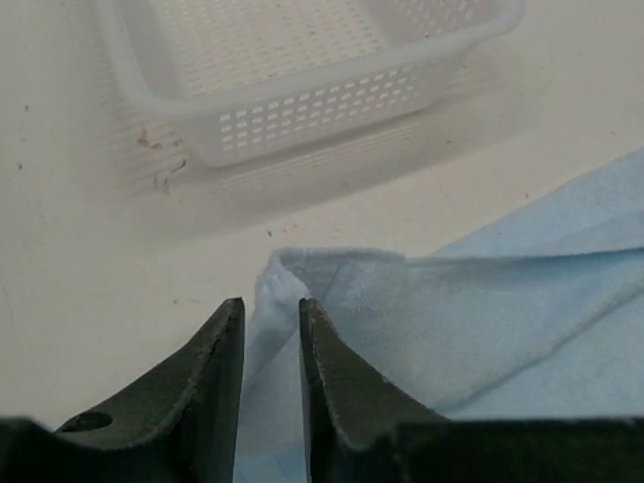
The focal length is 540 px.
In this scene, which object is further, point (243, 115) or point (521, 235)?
point (521, 235)

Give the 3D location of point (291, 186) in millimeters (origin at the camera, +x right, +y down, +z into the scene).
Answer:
(-22, -40, 390)

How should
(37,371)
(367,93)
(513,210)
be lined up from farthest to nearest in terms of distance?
(513,210)
(367,93)
(37,371)

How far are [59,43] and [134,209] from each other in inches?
7.90

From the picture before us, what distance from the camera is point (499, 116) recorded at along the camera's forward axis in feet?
1.413

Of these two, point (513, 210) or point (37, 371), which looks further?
point (513, 210)

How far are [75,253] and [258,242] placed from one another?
0.407 ft

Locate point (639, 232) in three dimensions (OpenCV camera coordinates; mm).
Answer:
(220, -7, 377)

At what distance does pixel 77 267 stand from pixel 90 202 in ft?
0.171

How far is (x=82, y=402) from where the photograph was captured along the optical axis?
0.309 meters

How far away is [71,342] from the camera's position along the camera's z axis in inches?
12.84

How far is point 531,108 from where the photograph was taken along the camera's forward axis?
0.436 m

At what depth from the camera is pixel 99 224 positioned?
0.369m

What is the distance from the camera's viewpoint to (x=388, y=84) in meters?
0.358

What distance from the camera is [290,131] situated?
37.1cm

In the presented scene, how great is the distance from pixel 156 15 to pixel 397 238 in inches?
11.96

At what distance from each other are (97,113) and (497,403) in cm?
35.7

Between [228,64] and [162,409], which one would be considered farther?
[228,64]

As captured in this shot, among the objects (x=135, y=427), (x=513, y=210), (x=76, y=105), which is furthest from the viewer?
(x=76, y=105)

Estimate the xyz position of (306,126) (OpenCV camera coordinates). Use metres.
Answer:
(-0.011, -0.081, 0.373)

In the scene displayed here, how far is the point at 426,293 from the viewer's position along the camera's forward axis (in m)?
0.348

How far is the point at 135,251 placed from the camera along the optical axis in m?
0.359

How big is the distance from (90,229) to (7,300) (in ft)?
0.223
